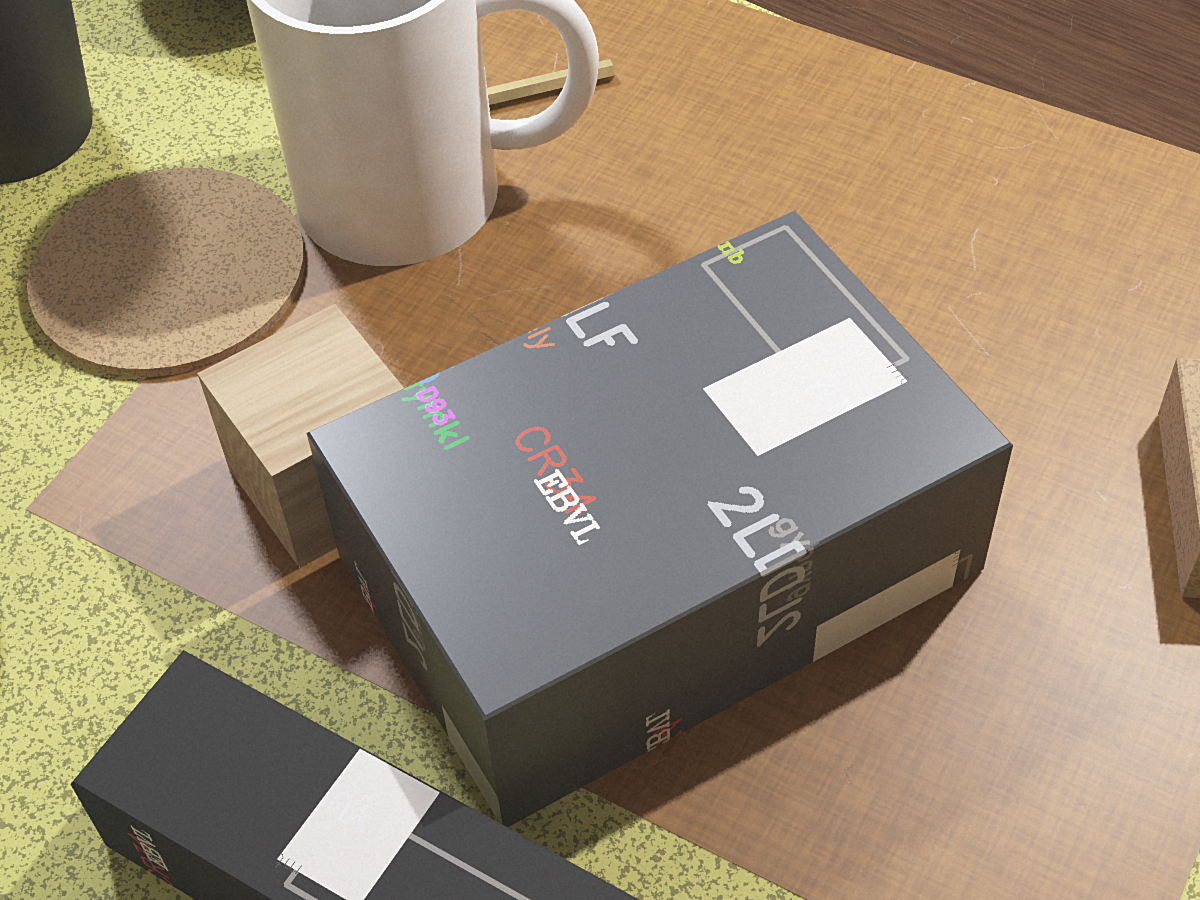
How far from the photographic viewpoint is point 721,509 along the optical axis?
1.514ft

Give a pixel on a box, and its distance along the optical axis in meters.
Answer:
[657,507], 0.462 meters

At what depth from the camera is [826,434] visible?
1.558ft

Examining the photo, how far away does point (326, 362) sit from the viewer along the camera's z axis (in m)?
0.516

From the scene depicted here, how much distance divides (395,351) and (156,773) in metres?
0.177

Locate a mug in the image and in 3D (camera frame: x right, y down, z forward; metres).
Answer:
(401, 117), at (-0.061, -0.101, 0.551)

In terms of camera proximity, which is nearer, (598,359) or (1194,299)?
(598,359)

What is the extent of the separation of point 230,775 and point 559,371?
0.450ft

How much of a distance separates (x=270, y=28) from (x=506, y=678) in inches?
8.61

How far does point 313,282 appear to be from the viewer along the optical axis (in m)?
0.597

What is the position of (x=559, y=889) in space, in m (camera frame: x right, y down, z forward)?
(-0.010, 0.103, 0.425)

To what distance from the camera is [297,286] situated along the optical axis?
0.594 m

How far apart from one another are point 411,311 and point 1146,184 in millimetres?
251

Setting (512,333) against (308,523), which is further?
(512,333)

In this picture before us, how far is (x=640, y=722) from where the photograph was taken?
47.1 cm

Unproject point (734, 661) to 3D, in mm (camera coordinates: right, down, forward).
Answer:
(35, 56, 475)

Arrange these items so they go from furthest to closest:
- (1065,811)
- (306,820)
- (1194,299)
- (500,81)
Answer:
(500,81) → (1194,299) → (1065,811) → (306,820)

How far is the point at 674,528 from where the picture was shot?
458mm

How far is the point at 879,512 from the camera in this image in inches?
18.09
